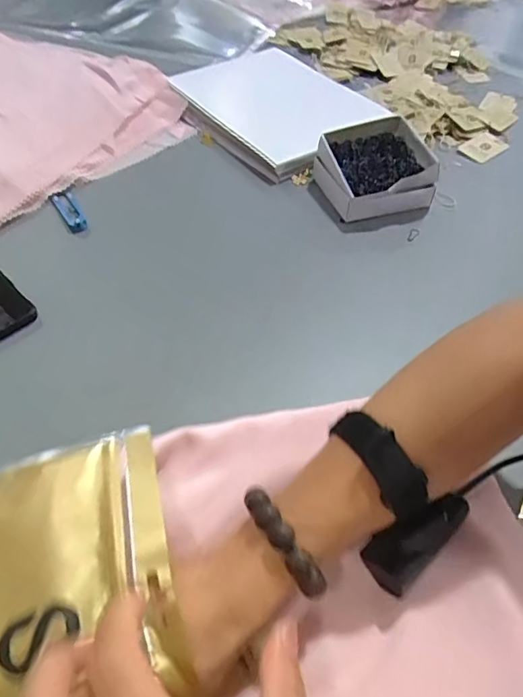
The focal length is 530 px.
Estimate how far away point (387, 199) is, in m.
0.573
